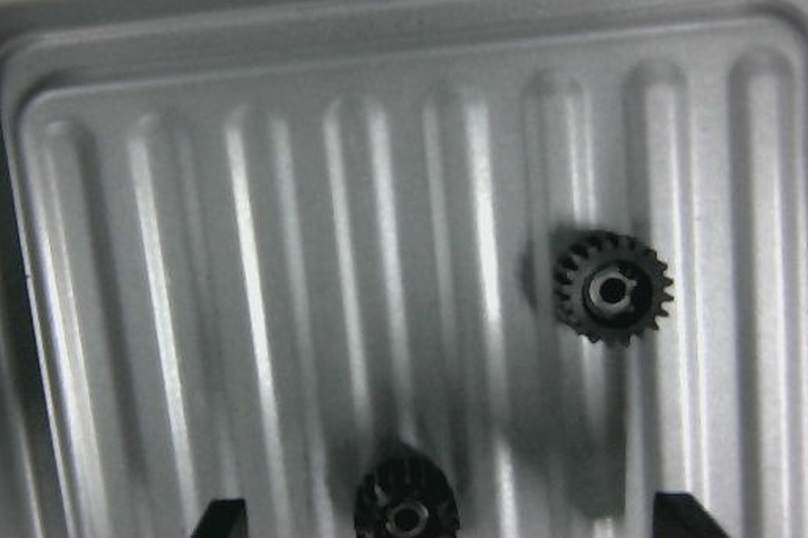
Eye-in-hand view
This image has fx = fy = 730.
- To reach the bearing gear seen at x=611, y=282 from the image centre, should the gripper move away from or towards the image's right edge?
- Towards.
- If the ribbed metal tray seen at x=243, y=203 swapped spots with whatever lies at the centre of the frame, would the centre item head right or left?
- Left.
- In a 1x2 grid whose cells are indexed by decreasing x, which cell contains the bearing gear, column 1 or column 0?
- Column 0.
